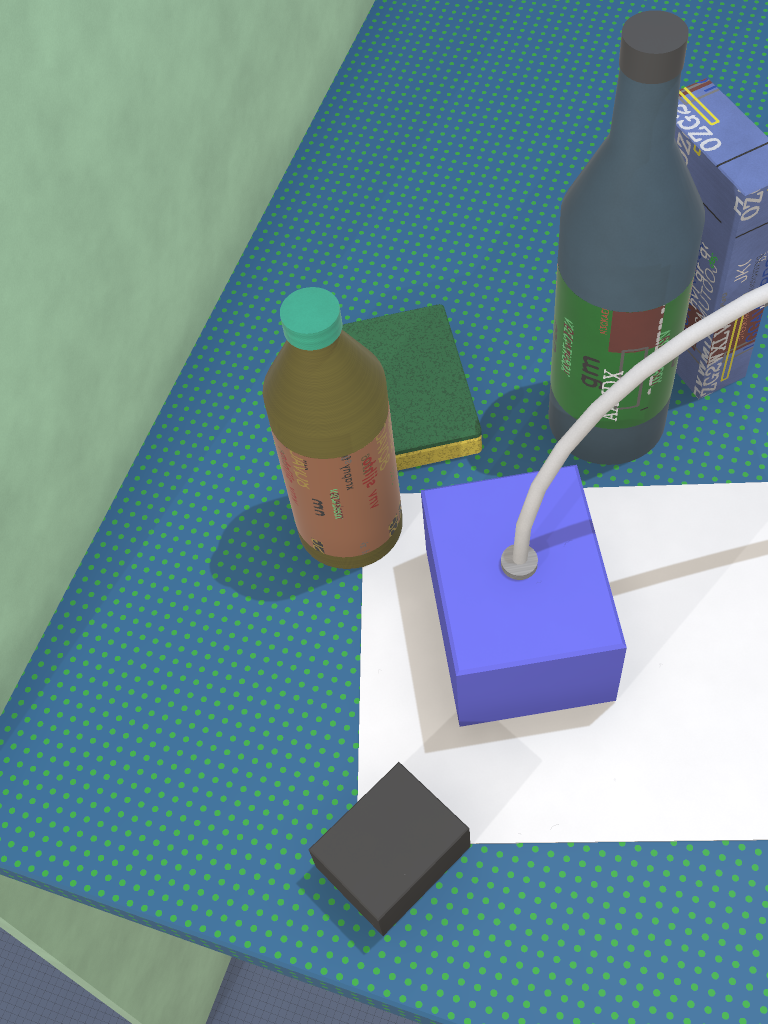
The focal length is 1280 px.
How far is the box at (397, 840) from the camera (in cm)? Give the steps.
Real span ≈ 7.0 cm
Edge pixels: (343, 895), (438, 799)
Span in pixels = √((438 - 343)² + (895 - 799)²) = 135 px
Depth = focal length × real span / span in pixels = 1280 × 7.0 / 135 = 66.4 cm
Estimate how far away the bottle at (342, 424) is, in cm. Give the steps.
Real span ≈ 6.5 cm
Edge pixels: (274, 442), (389, 413)
Span in pixels = √((389 - 274)² + (442 - 413)²) = 119 px
Depth = focal length × real span / span in pixels = 1280 × 6.5 / 119 = 69.9 cm
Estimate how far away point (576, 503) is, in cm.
71.8
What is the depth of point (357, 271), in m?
0.921
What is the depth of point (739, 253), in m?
0.725
